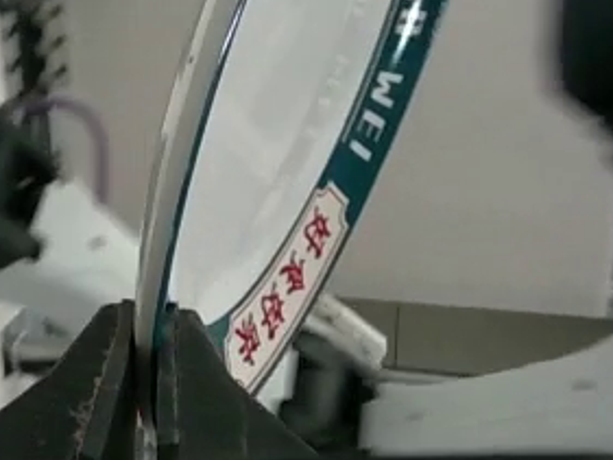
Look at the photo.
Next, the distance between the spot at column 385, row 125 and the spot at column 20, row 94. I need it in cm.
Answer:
60.9
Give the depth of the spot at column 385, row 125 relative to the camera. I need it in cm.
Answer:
24.6
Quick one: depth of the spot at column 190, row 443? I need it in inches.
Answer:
3.4
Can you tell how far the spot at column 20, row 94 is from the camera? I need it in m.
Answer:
0.773
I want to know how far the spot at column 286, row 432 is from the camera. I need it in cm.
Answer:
9.1
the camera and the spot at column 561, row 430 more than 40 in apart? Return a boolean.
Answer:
false
